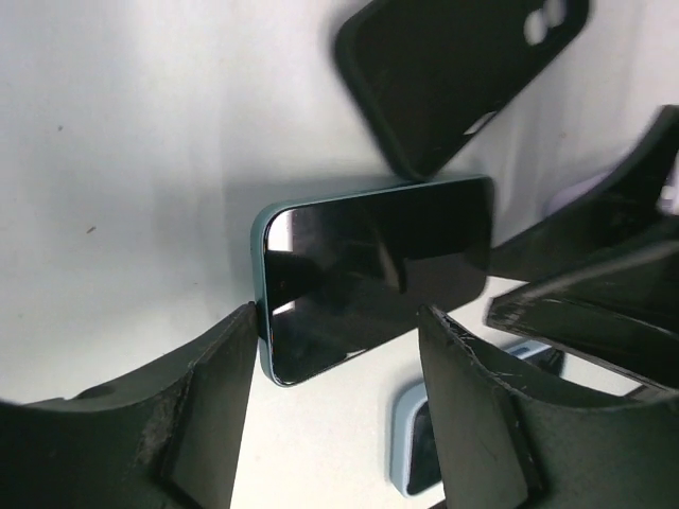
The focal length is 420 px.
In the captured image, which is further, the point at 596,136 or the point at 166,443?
the point at 596,136

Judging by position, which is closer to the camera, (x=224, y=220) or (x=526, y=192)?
(x=224, y=220)

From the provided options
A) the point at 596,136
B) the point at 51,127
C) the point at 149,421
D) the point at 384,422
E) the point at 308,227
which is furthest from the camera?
the point at 596,136

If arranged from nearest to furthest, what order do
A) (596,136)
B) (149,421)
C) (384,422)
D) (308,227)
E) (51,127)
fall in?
1. (149,421)
2. (51,127)
3. (308,227)
4. (384,422)
5. (596,136)

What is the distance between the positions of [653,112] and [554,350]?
189 millimetres

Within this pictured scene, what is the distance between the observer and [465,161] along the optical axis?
0.710ft

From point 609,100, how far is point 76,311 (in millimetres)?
320

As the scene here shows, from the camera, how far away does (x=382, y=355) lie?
222 millimetres

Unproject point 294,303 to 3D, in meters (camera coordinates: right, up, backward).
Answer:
(-0.019, -0.018, -0.163)

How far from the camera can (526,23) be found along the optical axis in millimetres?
207

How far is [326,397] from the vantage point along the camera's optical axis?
0.209m

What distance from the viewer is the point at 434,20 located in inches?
6.95

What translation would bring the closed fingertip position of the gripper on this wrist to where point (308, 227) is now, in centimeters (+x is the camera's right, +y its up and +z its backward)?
(-1.2, 2.9, -0.9)

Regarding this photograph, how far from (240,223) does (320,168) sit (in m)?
0.041

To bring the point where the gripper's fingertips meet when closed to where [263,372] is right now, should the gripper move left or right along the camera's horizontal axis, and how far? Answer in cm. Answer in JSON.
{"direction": "left", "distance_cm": 3.1}

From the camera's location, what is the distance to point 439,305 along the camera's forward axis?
21.4 cm

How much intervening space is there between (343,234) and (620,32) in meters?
0.234

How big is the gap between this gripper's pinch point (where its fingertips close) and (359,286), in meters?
0.031

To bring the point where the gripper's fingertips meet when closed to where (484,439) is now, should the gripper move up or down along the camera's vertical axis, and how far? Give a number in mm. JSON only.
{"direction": "down", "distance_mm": 18}

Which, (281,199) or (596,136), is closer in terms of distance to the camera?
(281,199)

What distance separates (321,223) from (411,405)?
0.416ft

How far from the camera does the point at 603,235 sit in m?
0.220

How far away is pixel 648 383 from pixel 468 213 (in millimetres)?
104

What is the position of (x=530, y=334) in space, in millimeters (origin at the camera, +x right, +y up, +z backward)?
(85, -35, -187)

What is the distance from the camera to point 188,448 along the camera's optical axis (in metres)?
0.082

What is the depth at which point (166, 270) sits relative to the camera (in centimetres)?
15.3

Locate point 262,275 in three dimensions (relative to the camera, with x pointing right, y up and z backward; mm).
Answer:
(-30, -6, -153)
